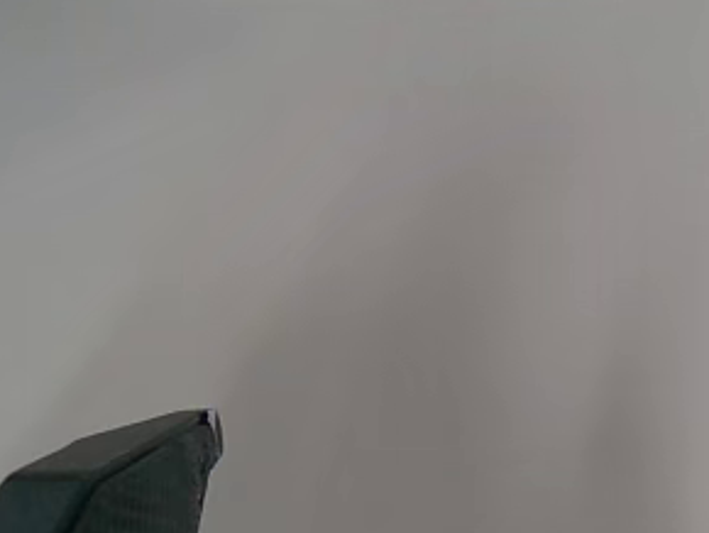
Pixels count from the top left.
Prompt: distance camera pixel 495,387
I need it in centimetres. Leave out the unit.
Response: 23.3

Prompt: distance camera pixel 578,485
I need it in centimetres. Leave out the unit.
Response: 20.9

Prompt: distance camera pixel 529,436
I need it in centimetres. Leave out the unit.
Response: 22.1

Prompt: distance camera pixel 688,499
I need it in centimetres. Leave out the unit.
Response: 20.6

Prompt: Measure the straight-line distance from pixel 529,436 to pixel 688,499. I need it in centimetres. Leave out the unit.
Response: 3.9

